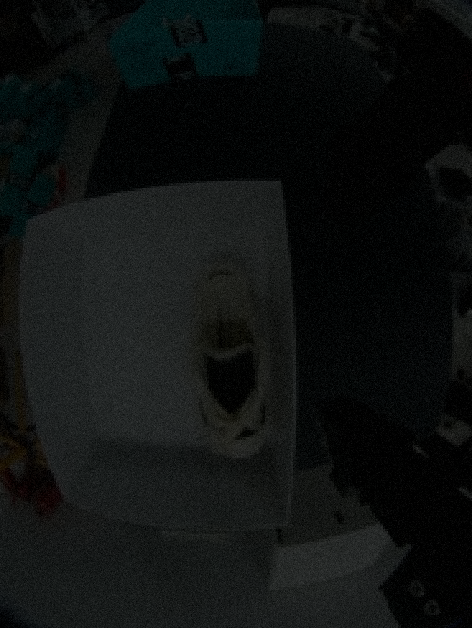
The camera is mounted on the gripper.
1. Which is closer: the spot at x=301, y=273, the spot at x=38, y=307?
The spot at x=38, y=307
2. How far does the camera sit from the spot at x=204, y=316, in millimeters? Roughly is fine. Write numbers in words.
Three hundred four millimetres
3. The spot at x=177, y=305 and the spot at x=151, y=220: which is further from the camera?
The spot at x=177, y=305
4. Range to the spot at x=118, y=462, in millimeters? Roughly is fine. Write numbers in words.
Three hundred thirty millimetres
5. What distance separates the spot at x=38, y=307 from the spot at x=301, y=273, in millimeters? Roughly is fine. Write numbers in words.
Three hundred sixty-one millimetres
